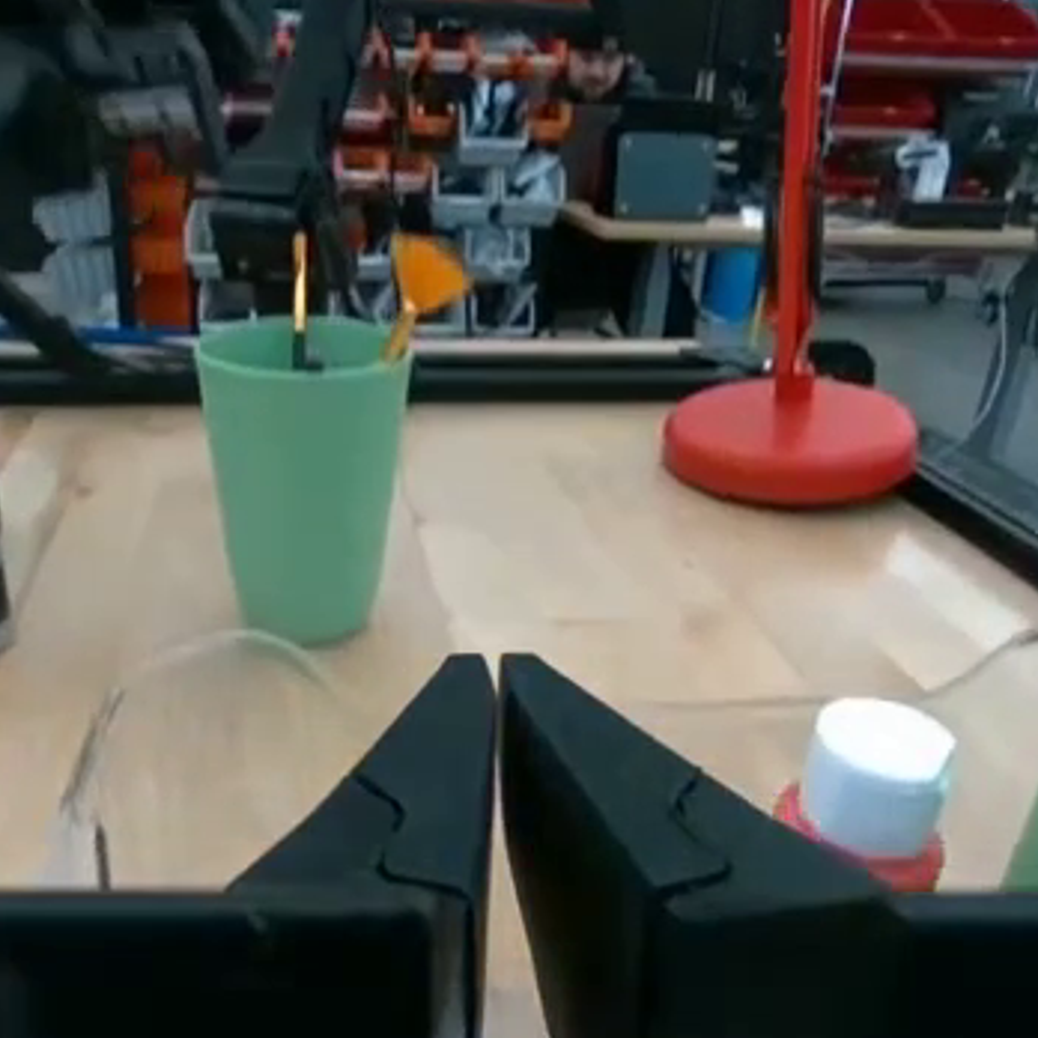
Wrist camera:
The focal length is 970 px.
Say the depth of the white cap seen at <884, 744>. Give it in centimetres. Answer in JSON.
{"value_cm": 19.5}
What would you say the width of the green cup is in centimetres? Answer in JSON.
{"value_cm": 6.9}
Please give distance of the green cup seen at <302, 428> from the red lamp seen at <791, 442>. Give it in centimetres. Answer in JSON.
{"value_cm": 33.1}
